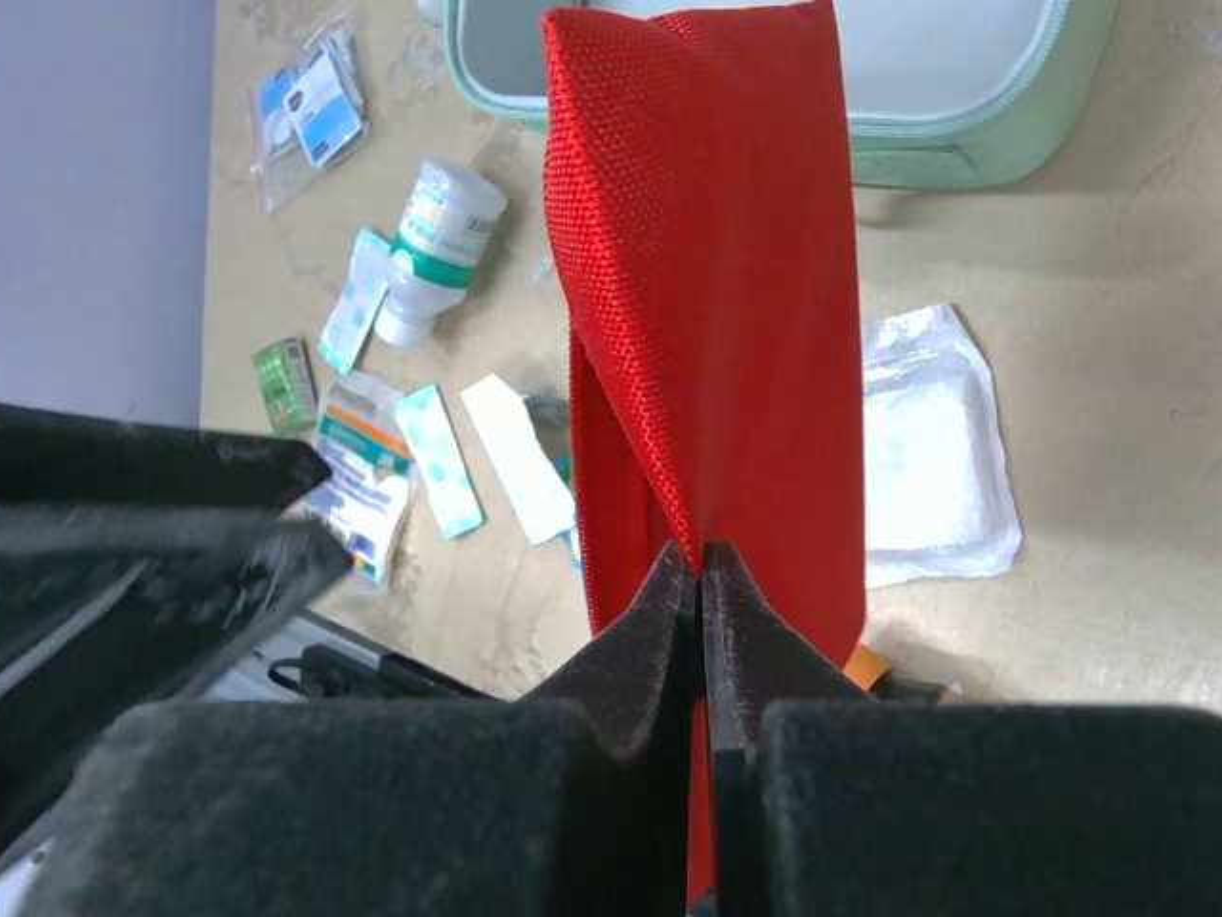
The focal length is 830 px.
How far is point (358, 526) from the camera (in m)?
0.522
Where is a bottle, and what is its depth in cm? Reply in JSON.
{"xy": [453, 205], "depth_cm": 41.7}
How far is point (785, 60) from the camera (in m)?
0.134
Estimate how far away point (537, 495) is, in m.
0.423
